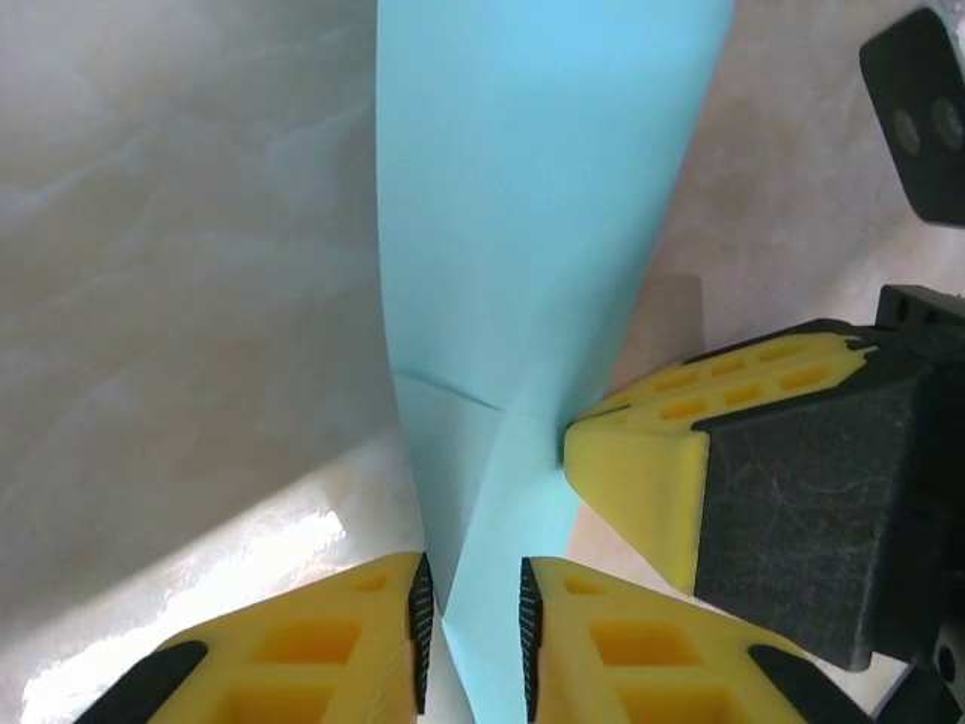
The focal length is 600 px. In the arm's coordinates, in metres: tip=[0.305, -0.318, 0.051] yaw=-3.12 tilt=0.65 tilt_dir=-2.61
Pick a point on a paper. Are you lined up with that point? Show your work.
Paper: at (537, 119)
Where the gripper would land if it went straight down: (383, 509)
Gap right in the image ≈ 0.033 m
Gap up in the image ≈ 0.080 m
Image right, in the arm's axes = (cos(yaw), sin(yaw)) = (cos(-3.12), sin(-3.12)) = (-1.000, -0.022)
Image up, in the arm's axes = (-sin(yaw), cos(yaw)) = (0.022, -1.000)
Move = gap right × image right + gap up × image up = 0.033 × (-1.000, -0.022) + 0.080 × (0.022, -1.000) = (-0.031, -0.081) m
Goal = tip + move = (0.305, -0.318) + (-0.031, -0.081) = (0.274, -0.399) m
Length of the move = √((-0.031)² + (-0.081)²) = 0.087 m
Lined up (within 0.02 m)? 0.087 ≥ 0.02, so no
